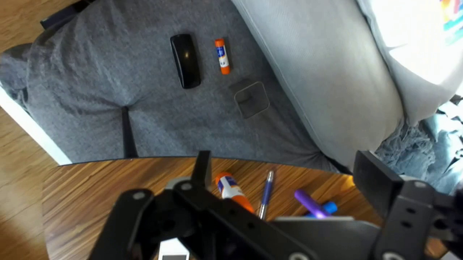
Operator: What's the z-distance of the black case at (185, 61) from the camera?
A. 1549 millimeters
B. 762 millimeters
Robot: B
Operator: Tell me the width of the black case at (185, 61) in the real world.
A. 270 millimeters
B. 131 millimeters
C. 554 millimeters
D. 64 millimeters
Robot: D
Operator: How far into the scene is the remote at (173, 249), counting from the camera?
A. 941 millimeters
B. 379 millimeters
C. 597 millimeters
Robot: B
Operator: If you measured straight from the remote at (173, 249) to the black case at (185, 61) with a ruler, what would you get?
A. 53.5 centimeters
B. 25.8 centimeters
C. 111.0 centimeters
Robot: A
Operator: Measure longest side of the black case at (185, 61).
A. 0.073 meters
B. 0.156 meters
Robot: B
